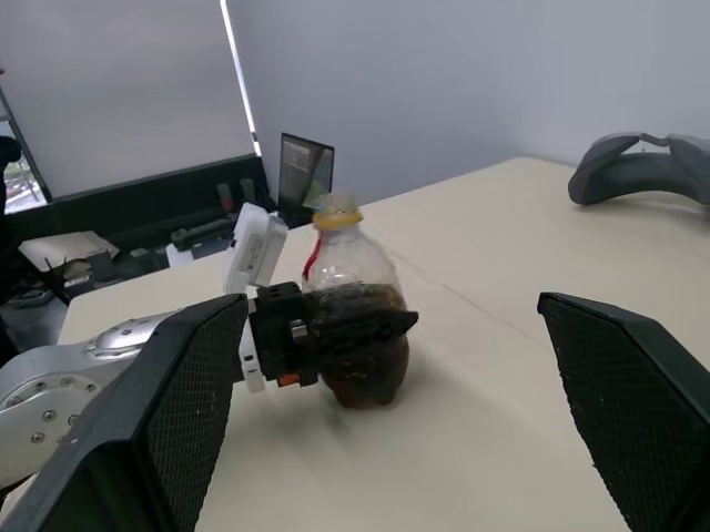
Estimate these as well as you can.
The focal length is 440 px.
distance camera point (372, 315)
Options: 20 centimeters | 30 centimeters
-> 30 centimeters
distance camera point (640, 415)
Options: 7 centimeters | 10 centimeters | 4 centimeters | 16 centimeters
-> 7 centimeters
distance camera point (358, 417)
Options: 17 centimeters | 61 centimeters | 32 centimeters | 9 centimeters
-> 32 centimeters
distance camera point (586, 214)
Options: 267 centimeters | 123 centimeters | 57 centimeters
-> 57 centimeters
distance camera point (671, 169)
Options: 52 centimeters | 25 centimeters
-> 52 centimeters
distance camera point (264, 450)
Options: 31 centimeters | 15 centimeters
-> 31 centimeters
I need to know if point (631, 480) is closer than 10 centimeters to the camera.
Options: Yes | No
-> Yes
